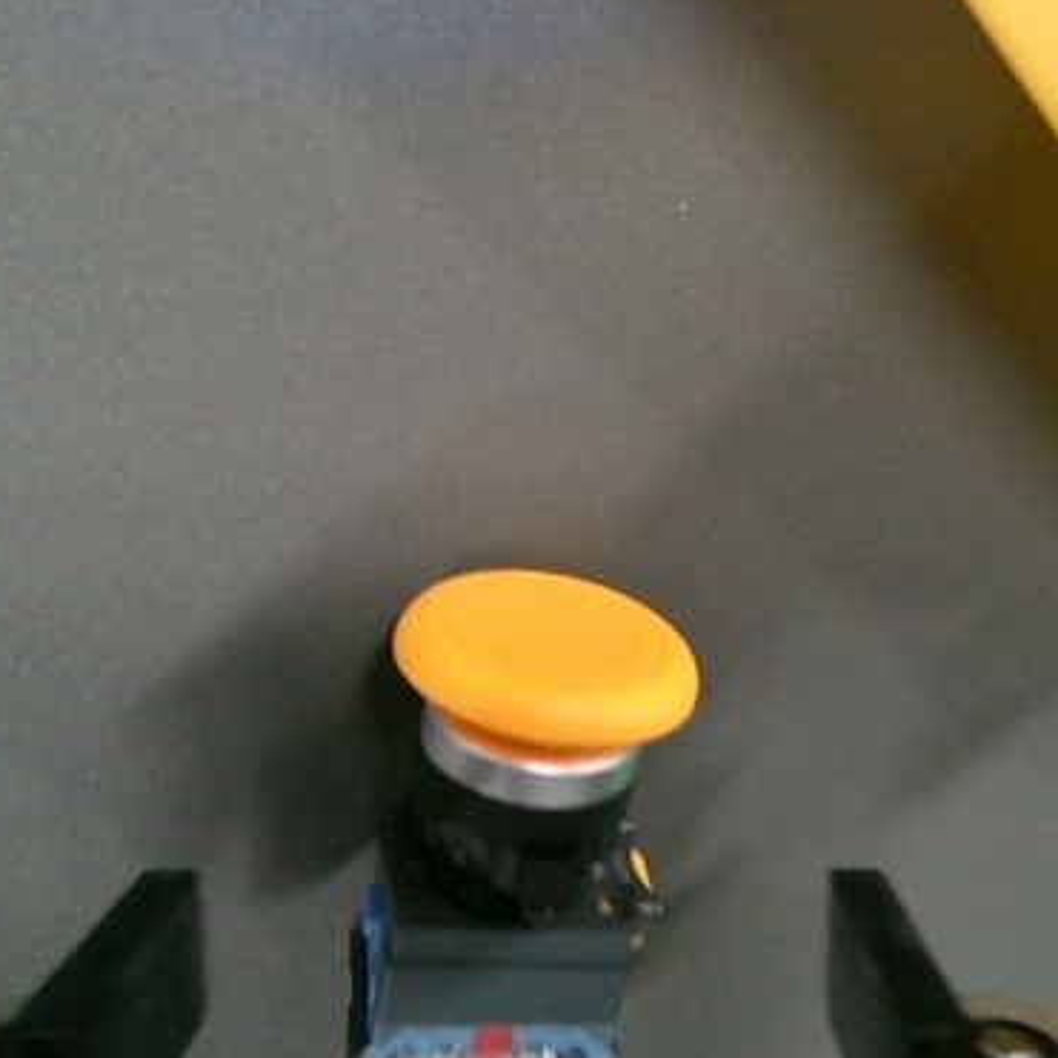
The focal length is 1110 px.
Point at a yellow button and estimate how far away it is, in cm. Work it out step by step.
Location: (541, 659)
Opposite edges: (398, 660), (693, 660)
Apparent span = 693 − 398 = 295 px
True span ≈ 3.8 cm
Depth = focal length × true span ÷ apparent span = 1110 × 3.8 ÷ 295 = 14.3 cm
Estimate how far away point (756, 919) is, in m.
0.186
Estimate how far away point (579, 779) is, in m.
0.135
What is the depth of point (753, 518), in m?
0.162
